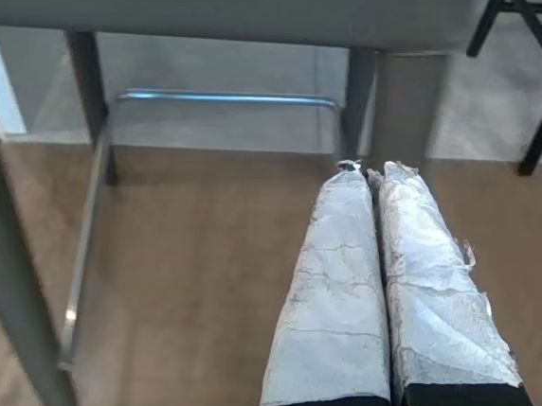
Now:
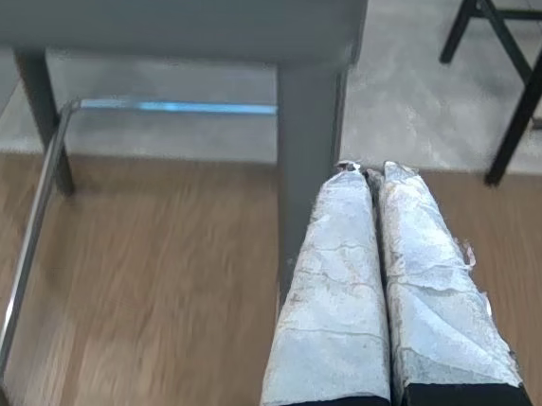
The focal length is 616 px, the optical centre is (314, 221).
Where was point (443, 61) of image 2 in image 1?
[470, 54]
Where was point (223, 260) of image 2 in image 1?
[268, 249]
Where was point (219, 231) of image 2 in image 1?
[263, 220]
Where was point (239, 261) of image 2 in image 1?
[284, 250]
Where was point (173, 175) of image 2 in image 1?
[214, 166]
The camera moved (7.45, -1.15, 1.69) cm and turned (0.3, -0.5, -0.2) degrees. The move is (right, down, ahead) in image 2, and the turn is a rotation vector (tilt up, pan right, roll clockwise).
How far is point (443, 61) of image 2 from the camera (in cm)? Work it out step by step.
Same point in image 1: (470, 54)
Lens distortion: small
Without the rotation = (470, 54) rotated by (-0.3, 0.5, 0.2) degrees = (476, 58)
Disparity in x = 476 - 443 = 33 px
Pixels from centre = 476 - 314 = 162 px
Depth = (focal length * move right - pixels from centre * move ahead) / disparity = (616 * 7.45 - 162 * 1.69) / 33 = (4589.2 - 273.78) / 33 = 4315.42 / 33 = 130.8 cm
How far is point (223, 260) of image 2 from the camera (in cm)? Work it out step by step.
Same point in image 1: (268, 249)
Lens distortion: small
Without the rotation = (268, 249) rotated by (-0.3, 0.5, 0.2) degrees = (273, 252)
Disparity in x = 273 - 223 = 50 px
Pixels from centre = 273 - 314 = -41 px
Depth = (focal length * move right - pixels from centre * move ahead) / disparity = (616 * 7.45 - (-41) * 1.69) / 50 = (4589.2 - (-69.29)) / 50 = 4658.49 / 50 = 93.2 cm
